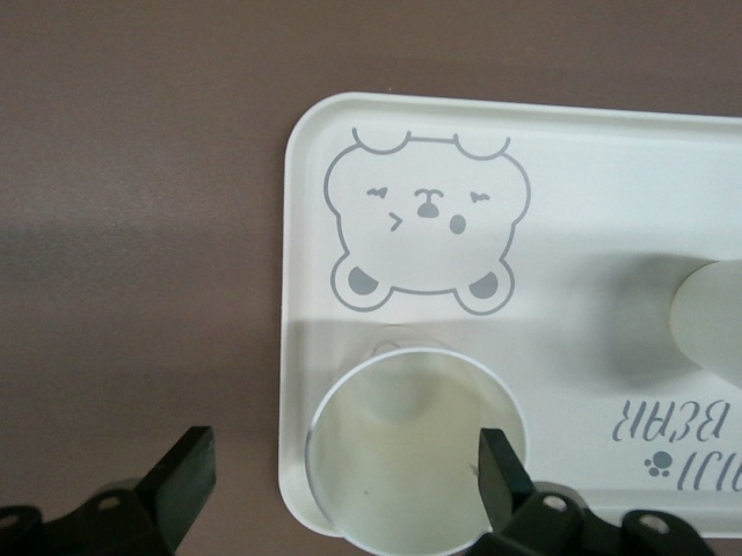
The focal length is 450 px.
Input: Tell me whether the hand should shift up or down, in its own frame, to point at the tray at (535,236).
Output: up
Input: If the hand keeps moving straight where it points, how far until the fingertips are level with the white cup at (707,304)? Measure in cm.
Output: 5.3 cm
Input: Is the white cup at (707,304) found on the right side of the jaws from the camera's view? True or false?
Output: true
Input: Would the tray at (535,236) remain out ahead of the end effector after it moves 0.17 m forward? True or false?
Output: false
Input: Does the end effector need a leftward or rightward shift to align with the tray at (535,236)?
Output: right
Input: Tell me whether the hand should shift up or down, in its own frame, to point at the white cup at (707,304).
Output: up
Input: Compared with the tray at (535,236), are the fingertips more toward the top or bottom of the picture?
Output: bottom
